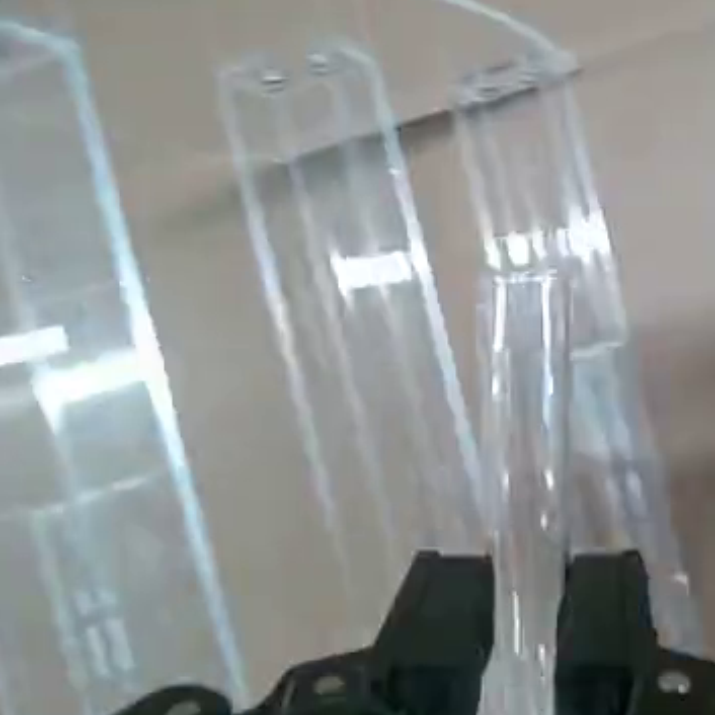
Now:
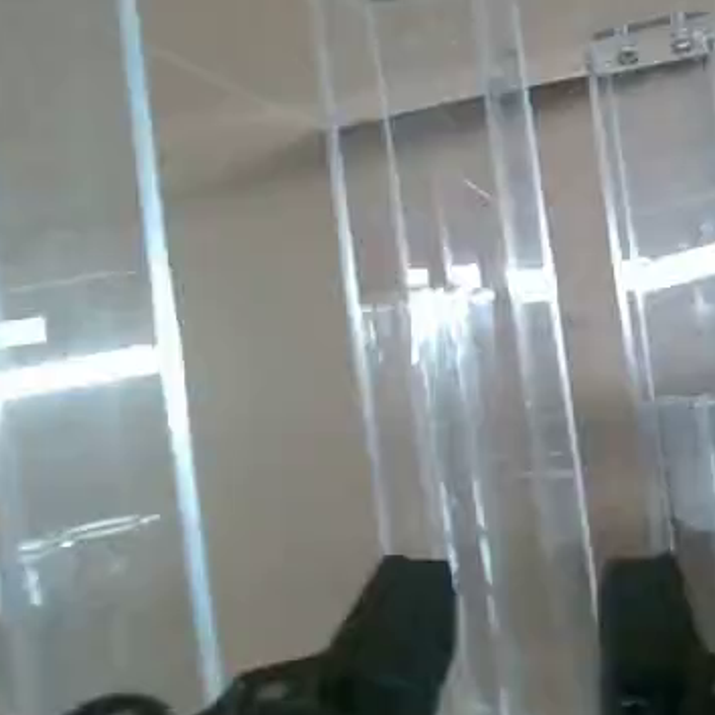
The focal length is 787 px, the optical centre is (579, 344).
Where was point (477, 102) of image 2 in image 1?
[377, 135]
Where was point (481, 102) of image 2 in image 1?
[380, 135]
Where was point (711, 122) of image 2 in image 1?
[560, 132]
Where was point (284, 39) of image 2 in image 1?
[220, 98]
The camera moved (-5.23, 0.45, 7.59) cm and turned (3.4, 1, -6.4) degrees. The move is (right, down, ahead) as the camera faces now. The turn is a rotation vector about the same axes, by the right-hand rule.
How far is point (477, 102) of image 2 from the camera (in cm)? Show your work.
Same point in image 1: (377, 135)
Lens distortion: small
Corrected for the turn = (377, 135) rotated by (-3.4, -1, 6.4) degrees = (387, 162)
Parallax in x = 387 - 477 = -90 px
Pixels from centre = 387 - 579 = -192 px
Depth = (focal length * move right - pixels from centre * move ahead) / parallax = (787 * (-5.23) - (-192) * 7.59) / (-90) = (-4116.01 - (-1457.28)) / (-90) = -2658.73 / (-90) = 29.5 cm
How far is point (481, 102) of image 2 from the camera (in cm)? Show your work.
Same point in image 1: (380, 135)
Lens distortion: small
Corrected for the turn = (380, 135) rotated by (-3.4, -1, 6.4) degrees = (390, 162)
Parallax in x = 390 - 481 = -91 px
Pixels from centre = 390 - 579 = -189 px
Depth = (focal length * move right - pixels from centre * move ahead) / parallax = (787 * (-5.23) - (-189) * 7.59) / (-91) = (-4116.01 - (-1434.51)) / (-91) = -2681.5 / (-91) = 29.5 cm
